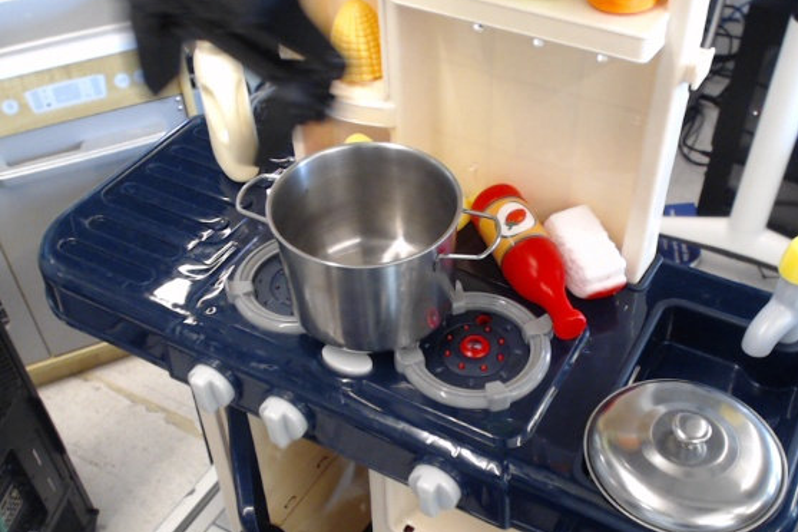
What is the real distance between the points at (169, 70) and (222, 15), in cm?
6.4
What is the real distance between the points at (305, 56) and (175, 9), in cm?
6.2
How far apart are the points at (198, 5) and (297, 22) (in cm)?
4.3
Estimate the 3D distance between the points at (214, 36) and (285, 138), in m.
0.046
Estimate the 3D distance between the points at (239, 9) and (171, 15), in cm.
4.5
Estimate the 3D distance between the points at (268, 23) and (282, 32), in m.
0.006
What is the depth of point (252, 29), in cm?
30.9
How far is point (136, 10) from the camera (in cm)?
32.8
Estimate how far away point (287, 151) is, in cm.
34.4
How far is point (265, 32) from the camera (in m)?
0.308
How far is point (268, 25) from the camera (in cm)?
31.0
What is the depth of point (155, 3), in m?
0.322
